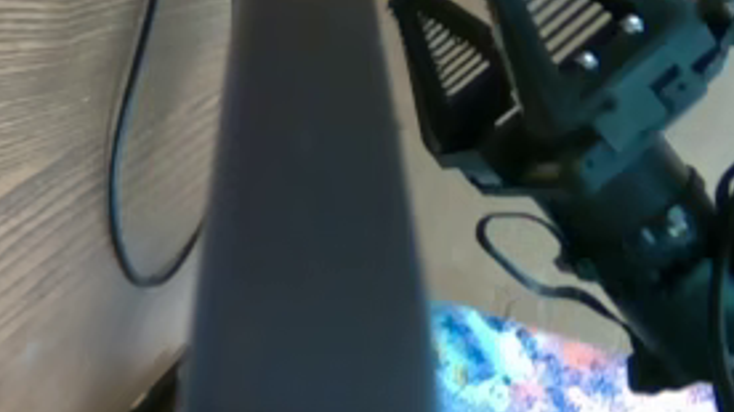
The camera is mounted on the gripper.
How far into the scene is the surface at 70,54, counting from the camera? Give it in meters. No need to be exact.

approximately 0.35 metres

Work out how far the surface at 456,291 is from the camera's viewpoint. Give it in meters. No need to be exact.

approximately 1.03 metres

The surface at 456,291 and the surface at 514,373: distance? Give it in meters. No need to be exact.

approximately 0.12 metres

How far is the surface at 107,229 to the surface at 187,182? Give it in meters. No need to be exact.

approximately 0.11 metres

Check whether the distance from the camera to the surface at 107,229 exceeds 1 metre. (yes/no)

no

How far is the surface at 25,35 from me, looking through this camera? Give it in meters. No need to be exact.

approximately 0.31 metres

how far away is the surface at 187,182 from the camera in this shot
Give it in meters. No need to be exact.

approximately 0.53 metres

